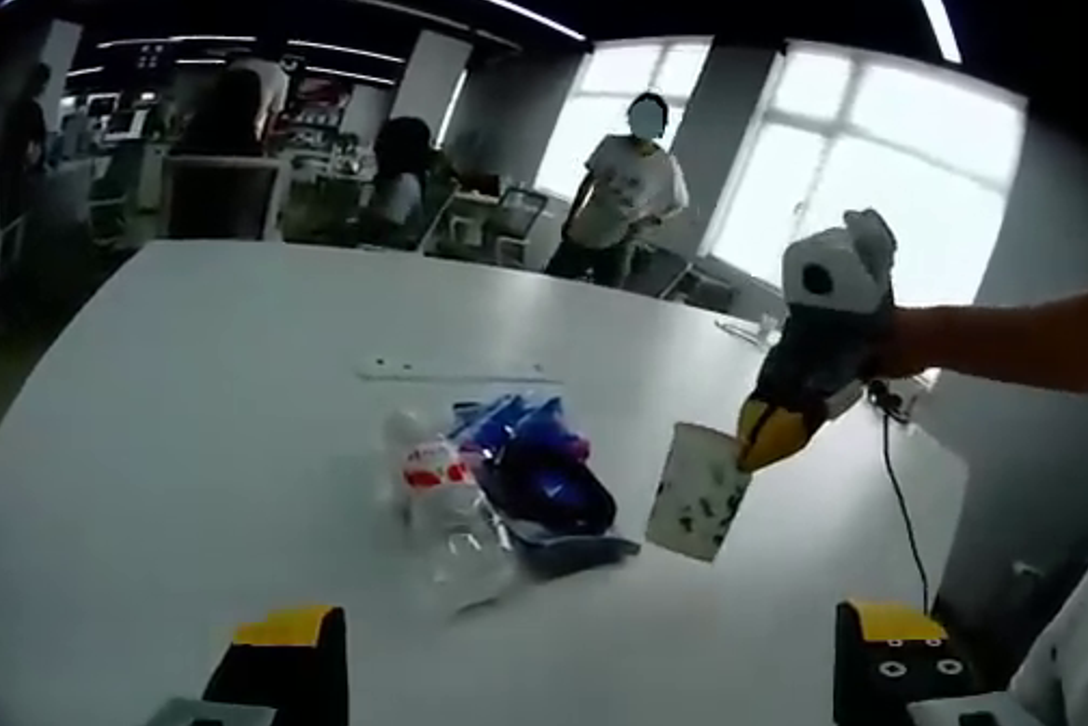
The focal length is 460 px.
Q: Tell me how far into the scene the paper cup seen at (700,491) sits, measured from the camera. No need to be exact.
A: 28 cm.
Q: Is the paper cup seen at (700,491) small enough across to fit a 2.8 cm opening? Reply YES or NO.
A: NO.
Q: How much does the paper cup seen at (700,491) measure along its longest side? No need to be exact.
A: 8 cm.
